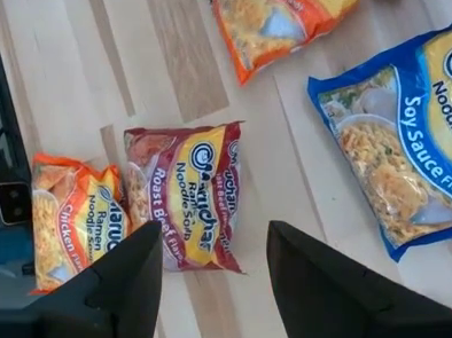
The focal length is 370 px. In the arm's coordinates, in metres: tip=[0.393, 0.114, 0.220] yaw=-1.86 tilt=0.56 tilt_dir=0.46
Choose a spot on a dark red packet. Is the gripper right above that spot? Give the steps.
Dark red packet: at (194, 195)
Where the gripper would land: (298, 206)
Error right in the picture ~ -0.074 m
Error up in the picture ~ 0.009 m
Picture right, in the arm's axes = (cos(yaw), sin(yaw)) = (cos(-1.86), sin(-1.86)) = (-0.285, -0.958)
Picture up, in the arm's axes = (-sin(yaw), cos(yaw)) = (0.958, -0.285)
Move = error right * picture right + error up * picture up = -0.074 * (-0.285, -0.958) + 0.009 * (0.958, -0.285) = (0.030, 0.068) m
New position = tip + move = (0.393, 0.114) + (0.030, 0.068) = (0.423, 0.182) m
Length of the move = sqrt(0.030**2 + 0.068**2) = 0.074 m
Lined up (within 0.02 m)? 0.074 >= 0.02, so no
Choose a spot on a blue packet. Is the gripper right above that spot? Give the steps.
Blue packet: at (435, 126)
Where the gripper would land: (298, 206)
Error right in the picture ~ 0.092 m
Error up in the picture ~ 0.056 m
Picture right, in the arm's axes = (cos(yaw), sin(yaw)) = (cos(-1.86), sin(-1.86)) = (-0.285, -0.958)
Picture up, in the arm's axes = (-sin(yaw), cos(yaw)) = (0.958, -0.285)
Move = error right * picture right + error up * picture up = 0.092 * (-0.285, -0.958) + 0.056 * (0.958, -0.285) = (0.027, -0.104) m
New position = tip + move = (0.393, 0.114) + (0.027, -0.104) = (0.420, 0.010) m
Length of the move = sqrt(0.027**2 + (-0.104)**2) = 0.107 m
Lined up (within 0.02 m)? 0.107 >= 0.02, so no
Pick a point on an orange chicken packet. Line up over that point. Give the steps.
Orange chicken packet: at (76, 220)
Where the gripper would land: (298, 206)
Error right in the picture ~ -0.194 m
Error up in the picture ~ -0.015 m
Picture right, in the arm's axes = (cos(yaw), sin(yaw)) = (cos(-1.86), sin(-1.86)) = (-0.285, -0.958)
Picture up, in the arm's axes = (-sin(yaw), cos(yaw)) = (0.958, -0.285)
Move = error right * picture right + error up * picture up = -0.194 * (-0.285, -0.958) + (-0.015) * (0.958, -0.285) = (0.041, 0.190) m
New position = tip + move = (0.393, 0.114) + (0.041, 0.190) = (0.434, 0.304) m
Length of the move = sqrt(0.041**2 + 0.190**2) = 0.194 m
Already lined up (within 0.02 m)? 0.194 >= 0.02, so no
